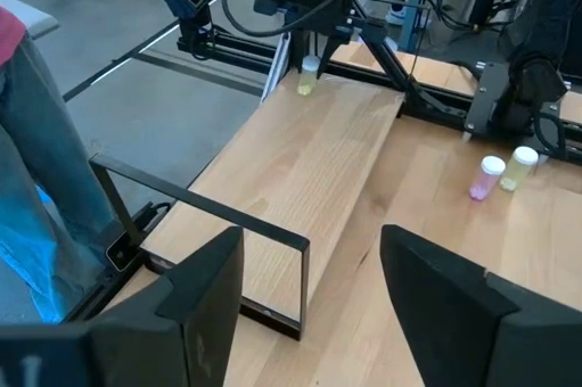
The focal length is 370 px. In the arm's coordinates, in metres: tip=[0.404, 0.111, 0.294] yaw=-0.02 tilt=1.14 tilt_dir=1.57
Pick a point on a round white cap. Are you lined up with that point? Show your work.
Round white cap: at (492, 164)
Where the gripper would land if lowered vertically: below the picture
Offset right in the picture ~ 0.241 m
Offset up in the picture ~ 0.273 m
Picture right, in the arm's axes = (cos(yaw), sin(yaw)) = (cos(-0.02), sin(-0.02)) = (1.000, -0.020)
Picture up, in the arm's axes = (-sin(yaw), cos(yaw)) = (0.020, 1.000)
Move = offset right * picture right + offset up * picture up = 0.241 * (1.000, -0.020) + 0.273 * (0.020, 1.000) = (0.246, 0.268) m
New position = tip + move = (0.404, 0.111) + (0.246, 0.268) = (0.650, 0.379) m
Distance to move = sqrt(0.246**2 + 0.268**2) = 0.364 m
Lined up (within 0.02 m)? 0.364 >= 0.02, so no
